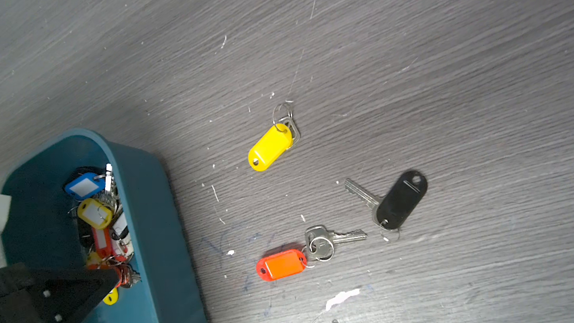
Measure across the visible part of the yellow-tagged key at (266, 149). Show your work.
True size: about 5.0 cm
Opposite edges: (250, 165), (289, 129)
Size in pixels = sqrt((289 - 250)^2 + (165 - 129)^2) = 53 px
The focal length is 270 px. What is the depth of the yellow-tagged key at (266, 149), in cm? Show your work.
Distance from the camera = focal length * true size / size in pixels = 270 * 5.0 / 53 = 25.5 cm
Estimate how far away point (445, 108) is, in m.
0.20
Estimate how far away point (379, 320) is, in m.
0.22
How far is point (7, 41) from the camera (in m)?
0.37
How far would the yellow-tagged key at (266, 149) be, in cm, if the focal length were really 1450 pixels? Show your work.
Distance from the camera = focal length * true size / size in pixels = 1450 * 5.0 / 53 = 136.8 cm
